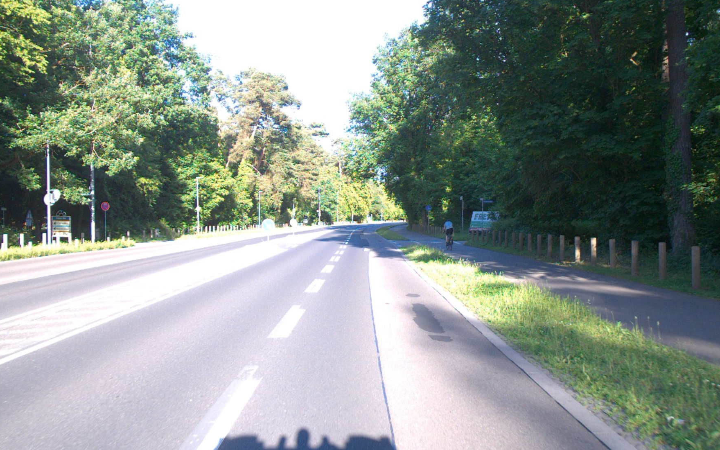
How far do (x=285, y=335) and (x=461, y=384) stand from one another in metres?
3.22

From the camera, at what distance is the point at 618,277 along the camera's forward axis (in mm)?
16910

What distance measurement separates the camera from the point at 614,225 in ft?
75.7

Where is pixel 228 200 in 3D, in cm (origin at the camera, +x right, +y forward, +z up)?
(-1566, 7885, 281)

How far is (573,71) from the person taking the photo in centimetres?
2254

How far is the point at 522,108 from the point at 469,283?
1174 centimetres

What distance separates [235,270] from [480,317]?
10.8 metres

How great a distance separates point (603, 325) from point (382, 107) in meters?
64.7

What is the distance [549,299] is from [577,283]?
15.6 ft

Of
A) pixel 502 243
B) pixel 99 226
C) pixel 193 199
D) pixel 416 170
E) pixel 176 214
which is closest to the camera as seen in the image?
pixel 502 243

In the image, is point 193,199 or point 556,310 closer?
point 556,310

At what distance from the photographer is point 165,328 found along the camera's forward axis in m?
9.34

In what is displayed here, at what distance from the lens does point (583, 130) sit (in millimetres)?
21638

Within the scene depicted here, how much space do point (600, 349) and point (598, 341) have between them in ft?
1.86

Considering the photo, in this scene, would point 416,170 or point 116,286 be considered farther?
point 416,170

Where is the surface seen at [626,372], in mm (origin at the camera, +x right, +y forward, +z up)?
(2653, 6553, -1402)

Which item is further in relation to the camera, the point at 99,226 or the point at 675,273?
the point at 99,226

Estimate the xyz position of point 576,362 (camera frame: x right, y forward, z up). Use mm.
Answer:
(2363, 7210, -1437)

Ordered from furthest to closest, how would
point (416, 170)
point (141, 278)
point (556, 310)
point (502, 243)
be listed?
point (416, 170)
point (502, 243)
point (141, 278)
point (556, 310)

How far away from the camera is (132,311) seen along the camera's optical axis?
11.1 m

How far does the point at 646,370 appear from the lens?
6.66 metres

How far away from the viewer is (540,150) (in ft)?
73.3

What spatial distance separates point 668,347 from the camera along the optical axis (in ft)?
25.3
